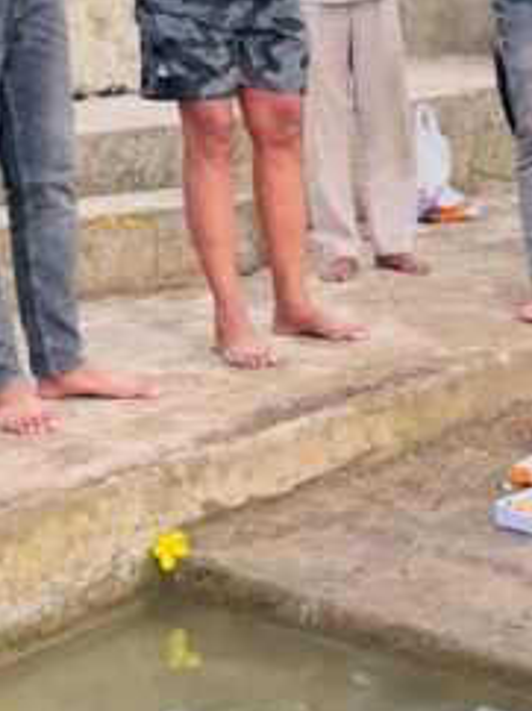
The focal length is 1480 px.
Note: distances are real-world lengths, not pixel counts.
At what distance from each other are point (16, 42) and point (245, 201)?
195 centimetres

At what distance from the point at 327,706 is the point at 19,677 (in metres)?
0.60

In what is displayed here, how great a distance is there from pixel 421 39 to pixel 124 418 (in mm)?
5501

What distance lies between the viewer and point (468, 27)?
824 centimetres

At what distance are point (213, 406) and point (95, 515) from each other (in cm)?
57

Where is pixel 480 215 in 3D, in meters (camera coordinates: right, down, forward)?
(0.87, -0.56, 5.92)

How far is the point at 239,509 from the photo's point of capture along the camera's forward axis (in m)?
3.15

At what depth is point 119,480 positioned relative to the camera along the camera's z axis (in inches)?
115

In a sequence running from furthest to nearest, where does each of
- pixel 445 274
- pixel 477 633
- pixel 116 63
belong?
pixel 116 63 > pixel 445 274 > pixel 477 633

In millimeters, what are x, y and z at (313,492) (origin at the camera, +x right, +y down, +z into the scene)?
(105, 300, 3266)

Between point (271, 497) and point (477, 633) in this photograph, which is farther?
point (271, 497)

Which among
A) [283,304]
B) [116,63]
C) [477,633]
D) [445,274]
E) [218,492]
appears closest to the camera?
[477,633]

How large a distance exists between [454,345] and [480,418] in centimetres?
27

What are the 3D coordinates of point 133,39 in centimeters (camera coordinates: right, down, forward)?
(-64, -153, 719)

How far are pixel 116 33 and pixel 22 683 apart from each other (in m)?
4.92

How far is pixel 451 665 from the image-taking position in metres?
2.50

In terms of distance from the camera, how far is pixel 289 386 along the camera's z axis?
139 inches

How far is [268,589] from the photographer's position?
281 cm

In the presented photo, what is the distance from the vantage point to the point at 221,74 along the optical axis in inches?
143

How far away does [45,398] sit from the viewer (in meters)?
3.53

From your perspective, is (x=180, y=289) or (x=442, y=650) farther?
(x=180, y=289)

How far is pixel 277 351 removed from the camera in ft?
12.7

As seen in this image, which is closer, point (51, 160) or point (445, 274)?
point (51, 160)
